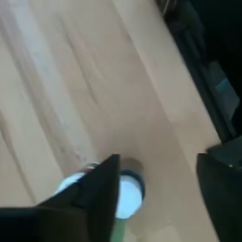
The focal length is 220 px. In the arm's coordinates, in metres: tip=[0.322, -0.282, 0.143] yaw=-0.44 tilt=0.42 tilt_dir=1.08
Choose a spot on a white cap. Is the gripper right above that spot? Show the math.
White cap: pixel (124, 195)
Spot straight below the gripper: (143, 148)
Error right in the picture ≈ -0.019 m
Error up in the picture ≈ -0.029 m
Picture right, in the arm's axes = (cos(yaw), sin(yaw)) = (cos(-0.44), sin(-0.44)) = (0.905, -0.426)
Picture up, in the arm's axes = (-sin(yaw), cos(yaw)) = (0.426, 0.905)
Move = error right * picture right + error up * picture up = -0.019 * (0.905, -0.426) + (-0.029) * (0.426, 0.905) = (-0.030, -0.018) m
Goal = tip + move = (0.322, -0.282) + (-0.030, -0.018) = (0.292, -0.300) m
Distance to move = sqrt((-0.030)^2 + (-0.018)^2) = 0.035 m
Lined up (within 0.02 m)? 0.035 >= 0.02, so no
